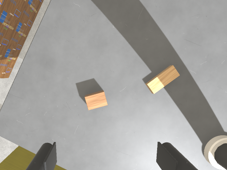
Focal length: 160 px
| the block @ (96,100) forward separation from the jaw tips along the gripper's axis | 0.234 m |
